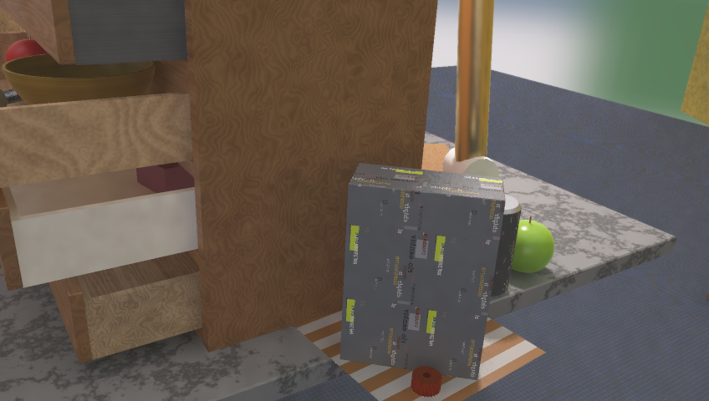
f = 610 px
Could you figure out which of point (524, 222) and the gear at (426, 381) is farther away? point (524, 222)
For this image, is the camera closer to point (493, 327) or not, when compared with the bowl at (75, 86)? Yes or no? no
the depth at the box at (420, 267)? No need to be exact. 0.59 meters
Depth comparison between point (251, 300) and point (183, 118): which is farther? point (251, 300)
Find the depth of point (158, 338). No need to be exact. 0.63 meters
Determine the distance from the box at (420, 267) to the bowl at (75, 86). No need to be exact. 0.39 meters
